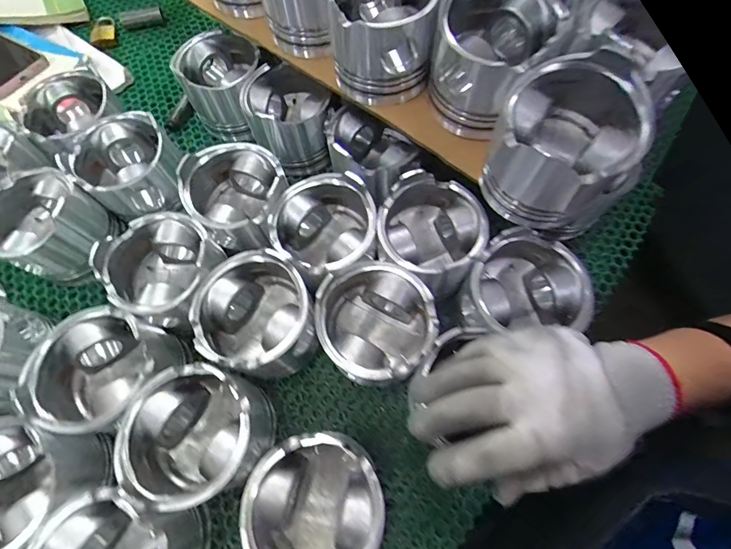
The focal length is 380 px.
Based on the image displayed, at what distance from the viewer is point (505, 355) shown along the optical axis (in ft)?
0.815

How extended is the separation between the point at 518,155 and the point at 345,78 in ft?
0.588

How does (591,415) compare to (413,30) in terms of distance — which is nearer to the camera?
(591,415)

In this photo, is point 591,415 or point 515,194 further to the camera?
point 515,194

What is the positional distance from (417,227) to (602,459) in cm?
23.1

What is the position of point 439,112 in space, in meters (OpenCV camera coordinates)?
(0.064, -0.141, 0.329)

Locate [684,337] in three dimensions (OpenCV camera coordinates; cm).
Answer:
(24.4, 4.8, 28.9)

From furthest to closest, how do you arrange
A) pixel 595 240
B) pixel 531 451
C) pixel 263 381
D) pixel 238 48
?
pixel 238 48
pixel 595 240
pixel 263 381
pixel 531 451

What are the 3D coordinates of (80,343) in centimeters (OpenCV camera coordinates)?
(-22.9, 5.6, 30.5)

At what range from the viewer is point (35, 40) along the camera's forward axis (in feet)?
1.598

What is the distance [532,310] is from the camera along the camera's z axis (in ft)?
1.113

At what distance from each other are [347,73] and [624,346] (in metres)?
0.308

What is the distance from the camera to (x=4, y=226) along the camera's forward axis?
14.13 inches

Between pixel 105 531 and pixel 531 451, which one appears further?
pixel 105 531

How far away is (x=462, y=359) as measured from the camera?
259 millimetres

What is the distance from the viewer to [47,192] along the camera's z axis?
360 millimetres

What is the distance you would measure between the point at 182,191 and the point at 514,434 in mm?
320

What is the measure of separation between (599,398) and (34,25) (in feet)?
2.530

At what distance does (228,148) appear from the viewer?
0.338 metres

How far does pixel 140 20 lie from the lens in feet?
1.760

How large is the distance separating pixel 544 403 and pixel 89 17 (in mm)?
731

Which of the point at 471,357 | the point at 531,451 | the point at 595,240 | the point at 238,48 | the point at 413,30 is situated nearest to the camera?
the point at 531,451

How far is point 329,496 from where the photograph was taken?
0.966 ft
